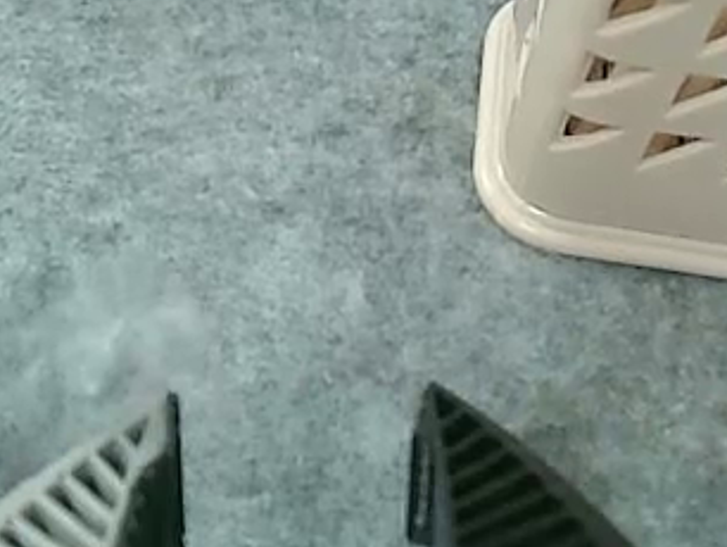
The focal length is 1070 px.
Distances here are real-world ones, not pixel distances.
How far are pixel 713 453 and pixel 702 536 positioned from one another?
0.02 m

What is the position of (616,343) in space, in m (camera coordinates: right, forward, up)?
(0.049, 0.211, -0.013)

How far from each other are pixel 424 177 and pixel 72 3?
0.09m

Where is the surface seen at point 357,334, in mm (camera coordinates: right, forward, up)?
(-1, 206, -12)

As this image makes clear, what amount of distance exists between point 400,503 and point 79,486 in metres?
0.09

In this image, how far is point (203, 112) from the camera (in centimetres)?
23.0

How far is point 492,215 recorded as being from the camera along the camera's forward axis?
22.2 centimetres

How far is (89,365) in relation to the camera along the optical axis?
0.647 feet

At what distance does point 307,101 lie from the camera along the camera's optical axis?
234mm

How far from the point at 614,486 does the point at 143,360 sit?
88 millimetres

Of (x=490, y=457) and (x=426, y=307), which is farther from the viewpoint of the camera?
(x=426, y=307)

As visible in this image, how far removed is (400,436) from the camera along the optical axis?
19.6cm

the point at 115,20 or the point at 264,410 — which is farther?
the point at 115,20

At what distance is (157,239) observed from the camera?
0.21 m

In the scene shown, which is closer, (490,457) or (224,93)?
(490,457)

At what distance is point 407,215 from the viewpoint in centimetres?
22.1

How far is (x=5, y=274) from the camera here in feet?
0.67

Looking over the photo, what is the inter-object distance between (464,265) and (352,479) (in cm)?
5.1

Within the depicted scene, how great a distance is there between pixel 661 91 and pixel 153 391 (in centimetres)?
10.3

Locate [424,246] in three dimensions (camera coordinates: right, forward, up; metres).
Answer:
(0.012, 0.217, 0.006)

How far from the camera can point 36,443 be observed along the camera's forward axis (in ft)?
0.62

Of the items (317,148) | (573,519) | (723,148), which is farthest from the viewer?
(317,148)

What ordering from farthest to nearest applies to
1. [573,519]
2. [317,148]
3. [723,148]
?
[317,148] > [723,148] > [573,519]
